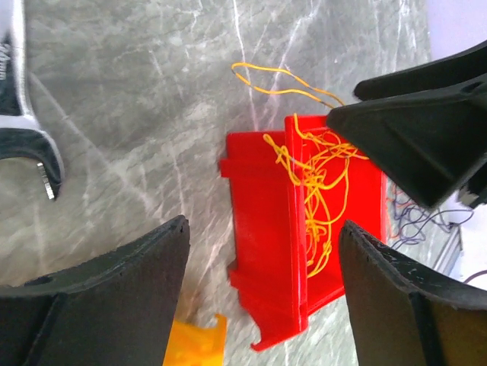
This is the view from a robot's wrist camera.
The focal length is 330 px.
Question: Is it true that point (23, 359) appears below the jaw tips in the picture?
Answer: Yes.

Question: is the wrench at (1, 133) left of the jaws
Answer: Yes.

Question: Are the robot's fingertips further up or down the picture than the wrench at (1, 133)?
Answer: Down.

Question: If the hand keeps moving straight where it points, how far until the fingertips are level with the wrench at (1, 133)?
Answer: About 34 mm.

